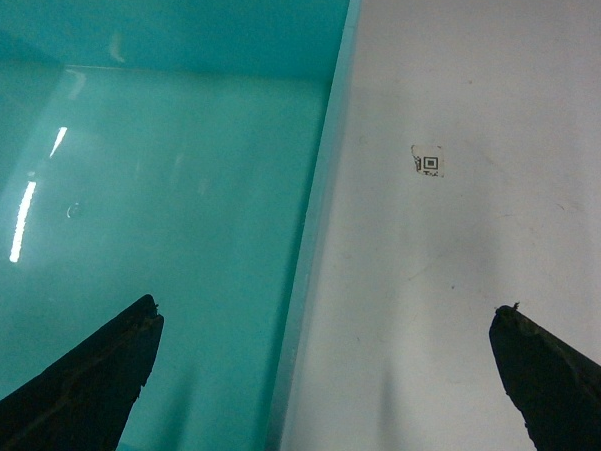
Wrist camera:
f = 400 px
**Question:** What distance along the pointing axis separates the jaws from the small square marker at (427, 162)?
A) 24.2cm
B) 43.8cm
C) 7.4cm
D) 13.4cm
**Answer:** D)

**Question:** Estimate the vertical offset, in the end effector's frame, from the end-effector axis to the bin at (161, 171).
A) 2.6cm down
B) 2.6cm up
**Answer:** A)

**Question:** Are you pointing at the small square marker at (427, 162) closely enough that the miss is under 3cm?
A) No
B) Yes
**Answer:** A)

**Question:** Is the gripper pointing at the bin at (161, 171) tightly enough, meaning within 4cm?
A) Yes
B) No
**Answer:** B)

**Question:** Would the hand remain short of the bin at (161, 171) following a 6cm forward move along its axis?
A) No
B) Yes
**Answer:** B)

